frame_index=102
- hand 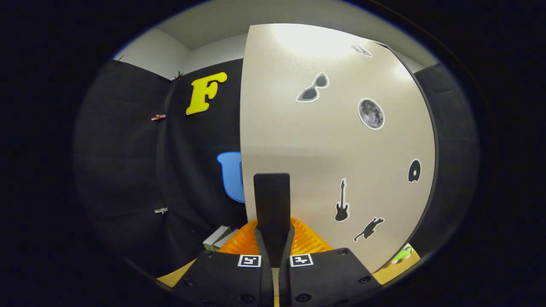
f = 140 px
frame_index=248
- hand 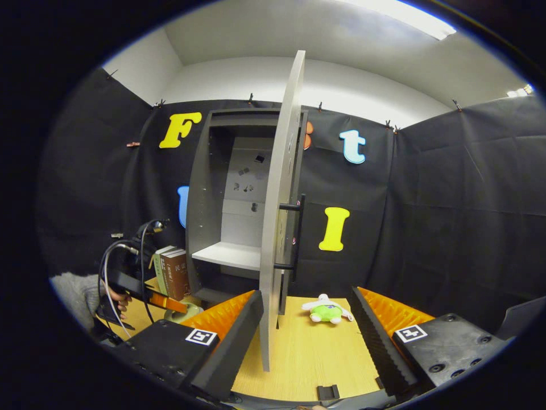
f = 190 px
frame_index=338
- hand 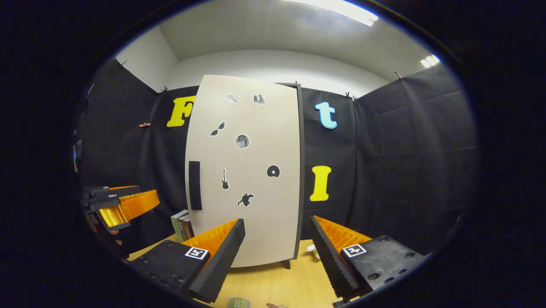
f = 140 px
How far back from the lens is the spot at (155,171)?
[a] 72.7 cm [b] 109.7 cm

a

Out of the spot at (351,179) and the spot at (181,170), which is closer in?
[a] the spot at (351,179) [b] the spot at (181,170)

b

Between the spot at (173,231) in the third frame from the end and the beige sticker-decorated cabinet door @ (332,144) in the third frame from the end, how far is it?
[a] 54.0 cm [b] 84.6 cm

b

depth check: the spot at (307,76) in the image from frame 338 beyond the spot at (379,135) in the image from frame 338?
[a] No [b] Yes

b

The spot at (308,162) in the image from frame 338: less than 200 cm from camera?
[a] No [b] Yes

b

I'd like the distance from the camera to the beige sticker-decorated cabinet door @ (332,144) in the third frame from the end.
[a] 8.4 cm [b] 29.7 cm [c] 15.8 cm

c

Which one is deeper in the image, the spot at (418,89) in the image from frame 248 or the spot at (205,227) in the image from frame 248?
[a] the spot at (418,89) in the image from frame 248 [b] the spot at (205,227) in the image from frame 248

a

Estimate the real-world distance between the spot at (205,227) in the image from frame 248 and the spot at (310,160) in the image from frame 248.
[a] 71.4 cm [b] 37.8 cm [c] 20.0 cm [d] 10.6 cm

a

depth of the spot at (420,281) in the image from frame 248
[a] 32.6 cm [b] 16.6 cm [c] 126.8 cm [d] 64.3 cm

d

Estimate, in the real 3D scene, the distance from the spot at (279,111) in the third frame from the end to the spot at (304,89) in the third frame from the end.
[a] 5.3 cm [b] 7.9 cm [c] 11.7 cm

a

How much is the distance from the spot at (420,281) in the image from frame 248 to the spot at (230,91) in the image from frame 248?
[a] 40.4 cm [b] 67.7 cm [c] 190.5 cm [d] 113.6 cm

c

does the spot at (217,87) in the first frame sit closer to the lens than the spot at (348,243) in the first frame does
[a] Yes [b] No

b

